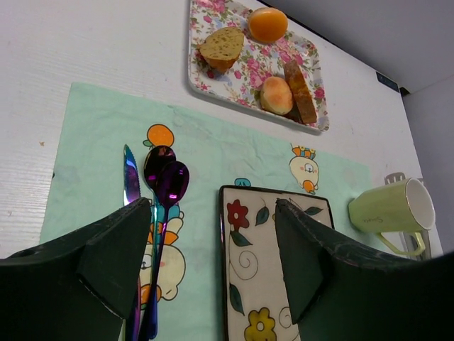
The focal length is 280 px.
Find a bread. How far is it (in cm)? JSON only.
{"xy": [294, 74], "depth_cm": 45.4}
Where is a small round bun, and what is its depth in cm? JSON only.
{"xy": [277, 99], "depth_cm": 44.6}
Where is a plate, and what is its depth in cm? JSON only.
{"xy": [260, 60], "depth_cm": 50.2}
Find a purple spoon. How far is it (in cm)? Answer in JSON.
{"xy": [172, 182], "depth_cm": 32.5}
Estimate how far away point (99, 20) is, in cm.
36.2
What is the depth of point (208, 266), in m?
0.339
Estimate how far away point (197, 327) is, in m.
0.312
